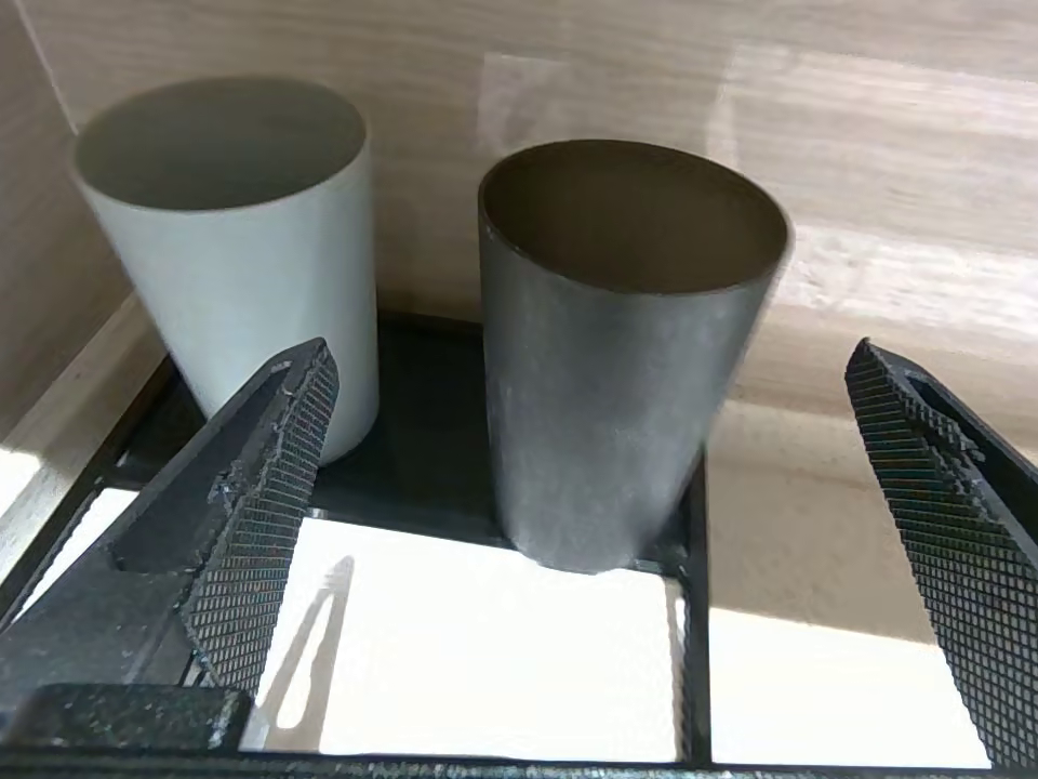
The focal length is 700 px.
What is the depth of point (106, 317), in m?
0.320
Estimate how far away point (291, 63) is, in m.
0.260
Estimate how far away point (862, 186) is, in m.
0.265
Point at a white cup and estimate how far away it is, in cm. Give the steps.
Location: (234, 250)
Edges: (127, 275), (374, 268)
Apparent size = √((374 − 127)² + (275 − 268)²) = 247 px
Real size ≈ 6.6 cm
Depth = focal length × real size / apparent size = 700 × 6.6 / 247 = 18.7 cm
